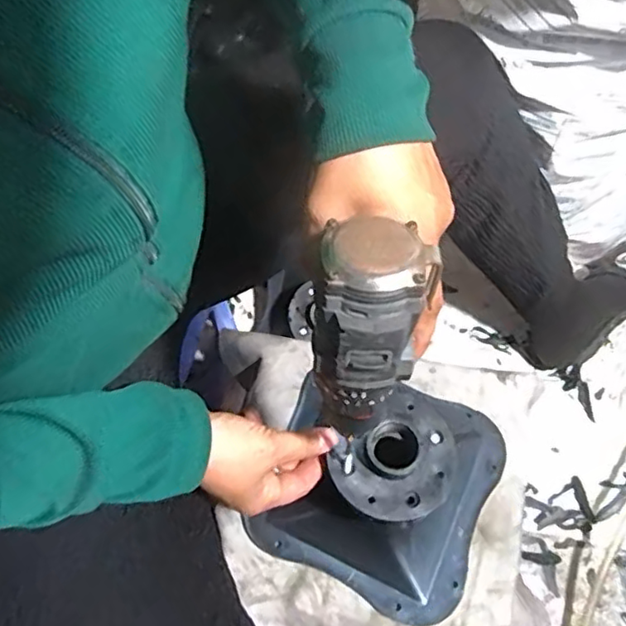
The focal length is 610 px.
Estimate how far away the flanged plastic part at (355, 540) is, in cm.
48.4
